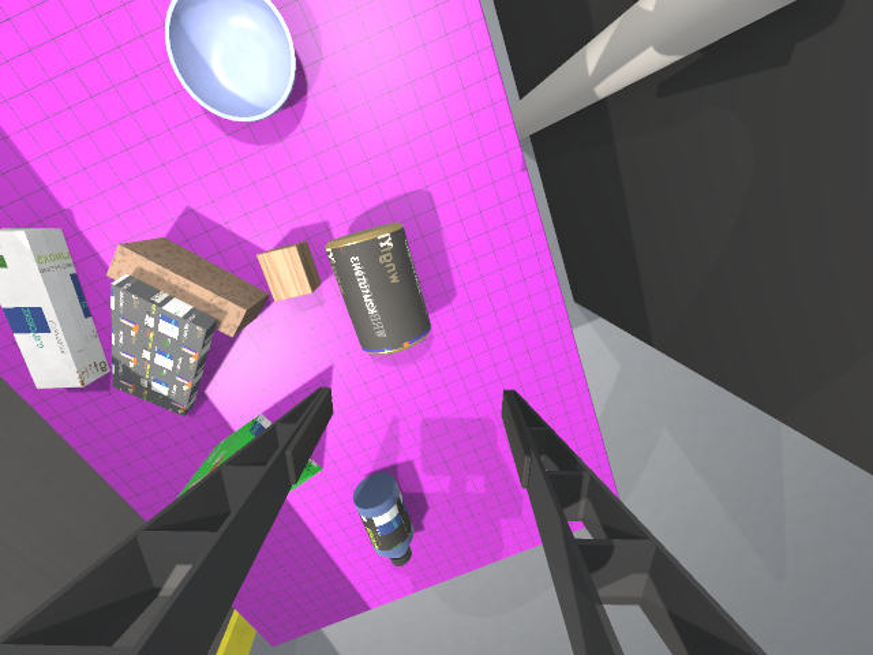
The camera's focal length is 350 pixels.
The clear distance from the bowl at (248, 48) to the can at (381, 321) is 4.3 inches.
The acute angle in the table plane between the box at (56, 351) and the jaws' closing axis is 90 deg.
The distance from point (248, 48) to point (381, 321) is 9.9 inches.
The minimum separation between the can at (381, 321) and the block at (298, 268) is 0.9 inches.
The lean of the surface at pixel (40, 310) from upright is 90 deg.
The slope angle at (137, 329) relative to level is 24 deg.
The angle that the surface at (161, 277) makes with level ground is 0 deg.
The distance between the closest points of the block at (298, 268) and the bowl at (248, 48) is 4.0 inches.
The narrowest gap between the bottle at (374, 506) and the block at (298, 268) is 10.1 inches.
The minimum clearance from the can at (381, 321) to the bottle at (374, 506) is 7.5 inches.
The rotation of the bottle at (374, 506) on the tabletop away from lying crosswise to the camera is 76 deg.
